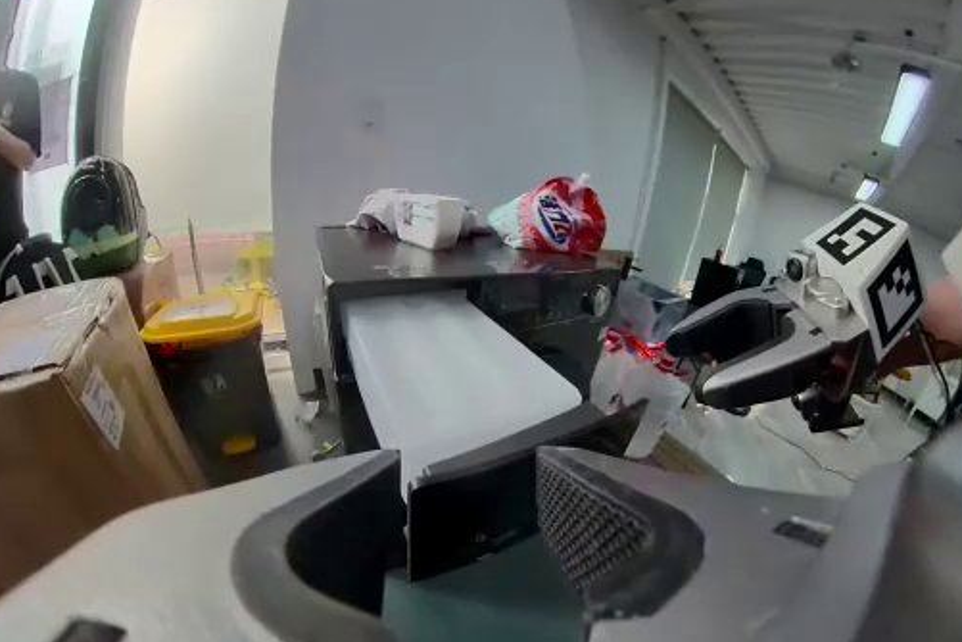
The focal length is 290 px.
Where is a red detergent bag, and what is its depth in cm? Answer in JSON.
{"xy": [557, 218], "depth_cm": 62.1}
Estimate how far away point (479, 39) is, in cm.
100.9
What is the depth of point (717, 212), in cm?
303.6
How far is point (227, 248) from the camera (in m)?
1.118
